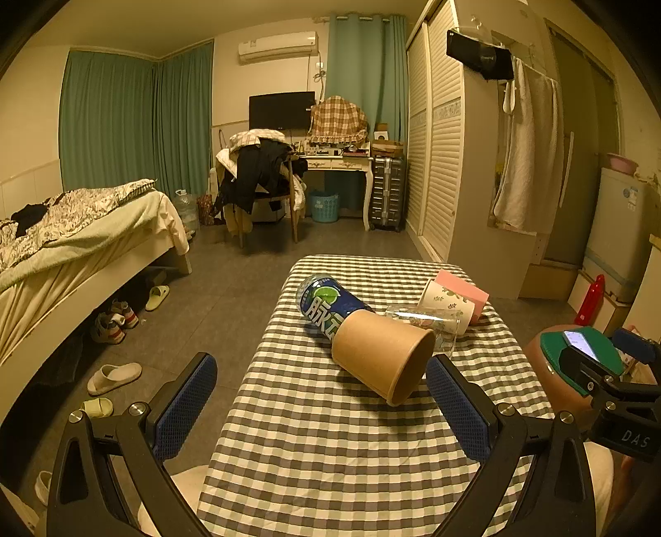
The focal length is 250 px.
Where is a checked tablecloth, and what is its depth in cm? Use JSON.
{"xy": [322, 446], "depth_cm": 20.5}
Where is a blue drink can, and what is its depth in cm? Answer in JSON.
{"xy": [326, 304], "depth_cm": 31.6}
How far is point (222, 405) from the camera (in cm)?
77.1
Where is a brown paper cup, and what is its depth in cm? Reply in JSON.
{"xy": [382, 353], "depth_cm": 22.7}
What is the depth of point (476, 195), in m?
1.072
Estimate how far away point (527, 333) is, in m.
1.027
